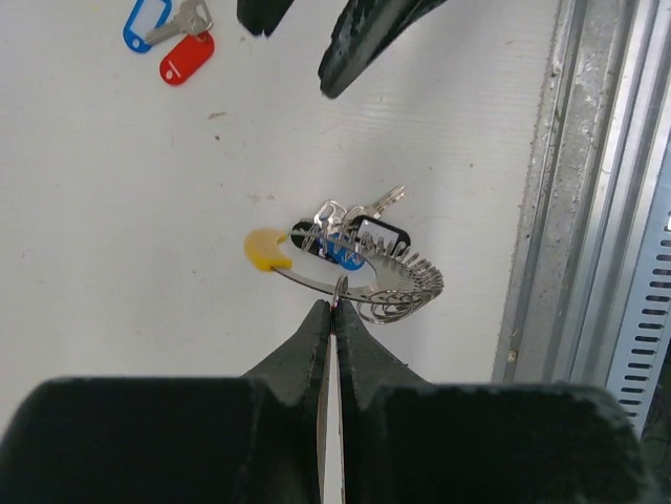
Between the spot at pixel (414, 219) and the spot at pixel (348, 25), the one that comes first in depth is the spot at pixel (348, 25).
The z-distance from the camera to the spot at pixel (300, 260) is 0.330 m.
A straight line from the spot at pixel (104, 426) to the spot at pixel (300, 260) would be 0.299 m long.
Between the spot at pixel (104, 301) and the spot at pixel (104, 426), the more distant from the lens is the spot at pixel (104, 301).
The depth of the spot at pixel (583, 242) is 0.306 m.
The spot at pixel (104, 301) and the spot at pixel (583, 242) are 0.397 m apart.
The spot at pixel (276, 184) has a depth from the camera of 0.317 m.
